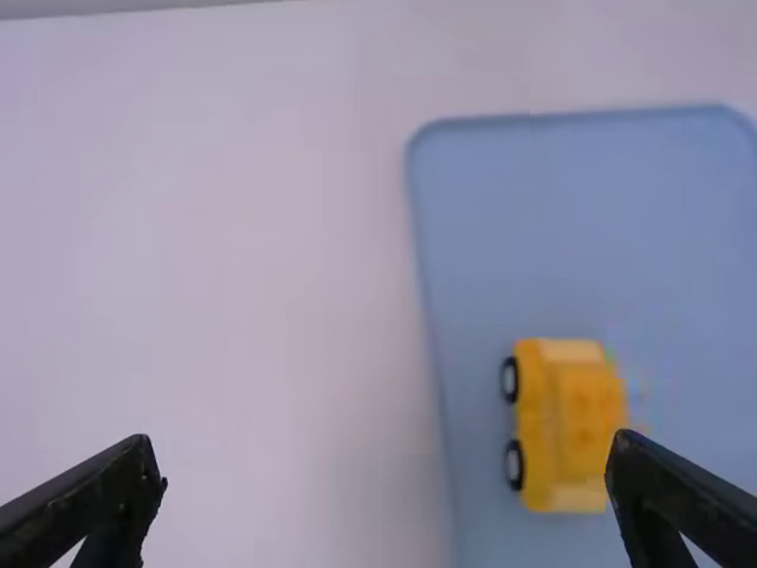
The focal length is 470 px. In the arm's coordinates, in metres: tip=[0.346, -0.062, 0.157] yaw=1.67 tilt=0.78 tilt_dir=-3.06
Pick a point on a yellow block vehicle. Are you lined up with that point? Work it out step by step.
Yellow block vehicle: at (563, 389)
Where the gripper would land, going straight down: (379, 453)
Gap right in the picture ≈ 0.093 m
Gap up in the picture ≈ 0.030 m
Picture right, in the arm's axes = (cos(yaw), sin(yaw)) = (cos(1.67), sin(1.67)) = (-0.099, 0.995)
Picture up, in the arm's axes = (-sin(yaw), cos(yaw)) = (-0.995, -0.099)
Move = gap right × picture right + gap up × picture up = 0.093 × (-0.099, 0.995) + 0.030 × (-0.995, -0.099) = (-0.039, 0.090) m
Goal = tip + move = (0.346, -0.062) + (-0.039, 0.090) = (0.307, 0.028) m
Distance to move = √((-0.039)² + 0.090²) = 0.098 m
Lined up (within 0.02 m)? 0.098 ≥ 0.02, so no
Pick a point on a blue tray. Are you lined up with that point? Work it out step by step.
Blue tray: at (606, 225)
Where the gripper would land, going straight down: (379, 453)
Gap right in the picture ≈ 0.162 m
Gap up in the picture ≈ 0.152 m
Picture right, in the arm's axes = (cos(yaw), sin(yaw)) = (cos(1.67), sin(1.67)) = (-0.099, 0.995)
Picture up, in the arm's axes = (-sin(yaw), cos(yaw)) = (-0.995, -0.099)
Move = gap right × picture right + gap up × picture up = 0.162 × (-0.099, 0.995) + 0.152 × (-0.995, -0.099) = (-0.167, 0.146) m
Goal = tip + move = (0.346, -0.062) + (-0.167, 0.146) = (0.179, 0.084) m
Distance to move = √((-0.167)² + 0.146²) = 0.222 m
Lined up (within 0.02 m)? 0.222 ≥ 0.02, so no
